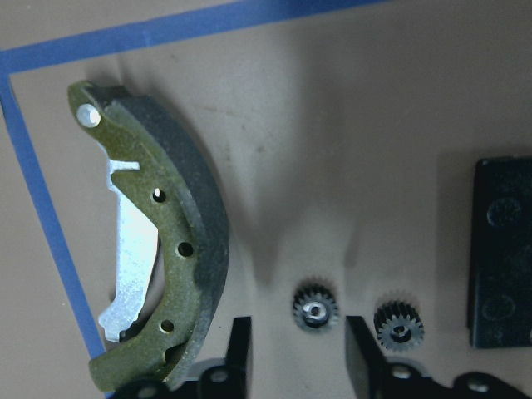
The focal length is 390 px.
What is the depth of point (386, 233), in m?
0.175
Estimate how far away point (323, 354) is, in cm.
19.9
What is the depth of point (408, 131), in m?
0.160
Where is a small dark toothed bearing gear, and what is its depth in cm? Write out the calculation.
Location: (314, 307)
Endpoints: (293, 308), (337, 308)
Apparent size = 337 − 293 = 44 px
True size ≈ 2.2 cm
Depth = focal length × true size / apparent size = 390 × 2.2 / 44 = 19.5 cm
